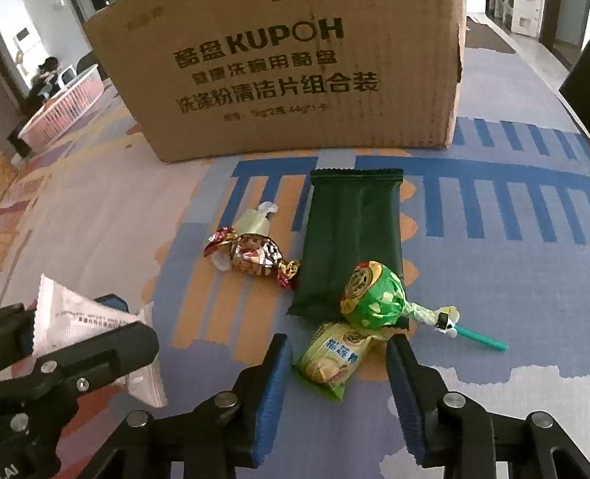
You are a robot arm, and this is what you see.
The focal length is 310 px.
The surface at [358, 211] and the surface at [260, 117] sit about 9.4 centimeters from each other.
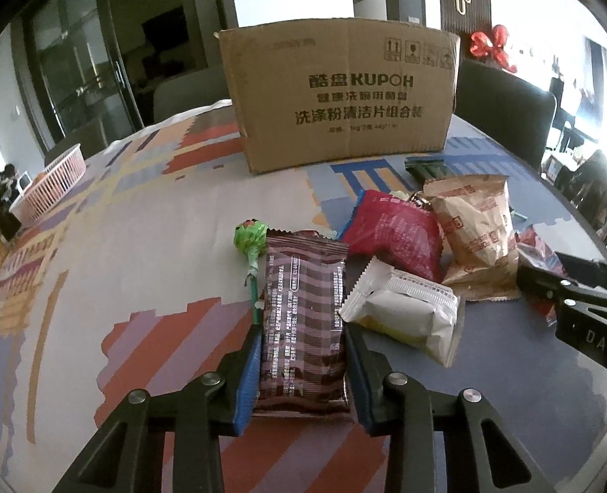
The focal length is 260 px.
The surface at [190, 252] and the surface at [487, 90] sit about 84.6 centimeters from each other.
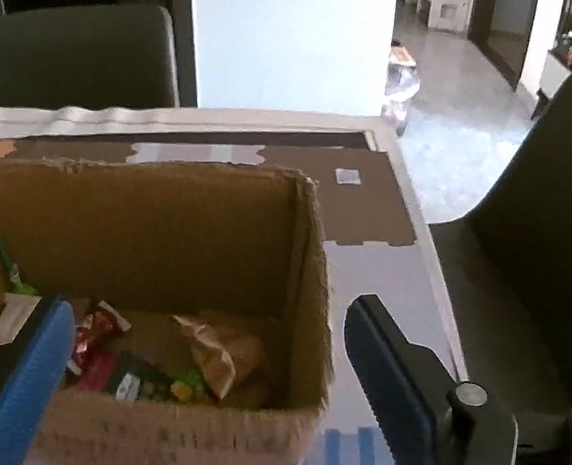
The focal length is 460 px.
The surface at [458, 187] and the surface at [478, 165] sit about 22.3 centimeters from each other.
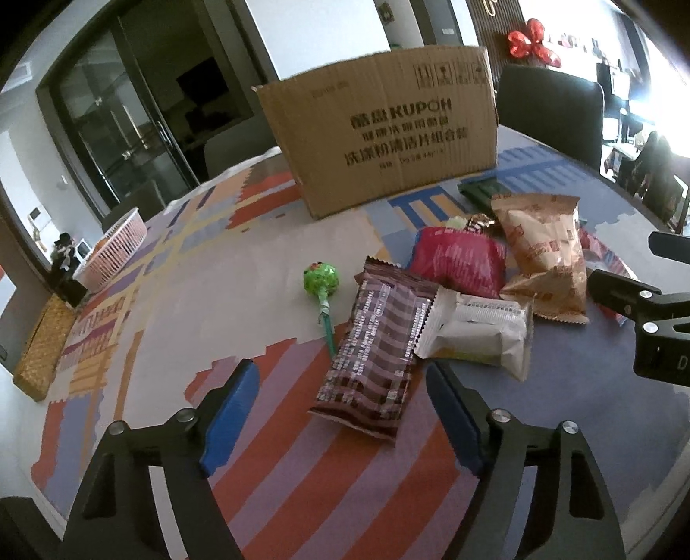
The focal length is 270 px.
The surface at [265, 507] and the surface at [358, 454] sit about 6.1 centimeters from each other.
